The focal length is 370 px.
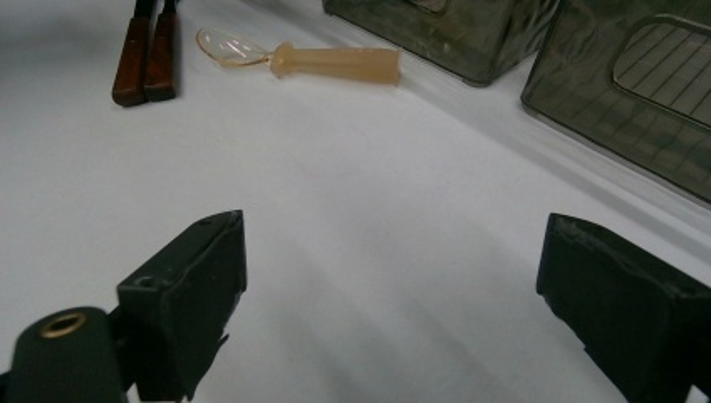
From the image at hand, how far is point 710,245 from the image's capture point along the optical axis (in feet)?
0.477

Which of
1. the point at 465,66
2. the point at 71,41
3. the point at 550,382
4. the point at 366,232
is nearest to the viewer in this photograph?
the point at 550,382

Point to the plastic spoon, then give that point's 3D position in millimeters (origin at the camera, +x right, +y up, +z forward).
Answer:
[322, 59], at (-19, 85, 217)

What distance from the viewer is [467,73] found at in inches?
8.43

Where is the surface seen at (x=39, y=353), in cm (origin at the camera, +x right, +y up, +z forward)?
(-4.4, -2.1, 5.0)

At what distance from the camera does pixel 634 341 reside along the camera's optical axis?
0.063m

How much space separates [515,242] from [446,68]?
0.124 meters

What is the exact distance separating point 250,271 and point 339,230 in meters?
0.039

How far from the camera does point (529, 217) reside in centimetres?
15.5

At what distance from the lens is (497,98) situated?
0.207 meters

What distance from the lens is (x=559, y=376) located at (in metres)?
0.115

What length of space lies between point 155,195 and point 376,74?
135mm

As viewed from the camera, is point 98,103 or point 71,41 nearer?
point 98,103

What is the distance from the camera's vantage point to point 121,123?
20.1cm

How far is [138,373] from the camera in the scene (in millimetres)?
60

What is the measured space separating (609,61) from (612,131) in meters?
0.034

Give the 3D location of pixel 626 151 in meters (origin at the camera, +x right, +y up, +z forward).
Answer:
(0.129, 0.023, 0.172)

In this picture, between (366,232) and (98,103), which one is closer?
(366,232)
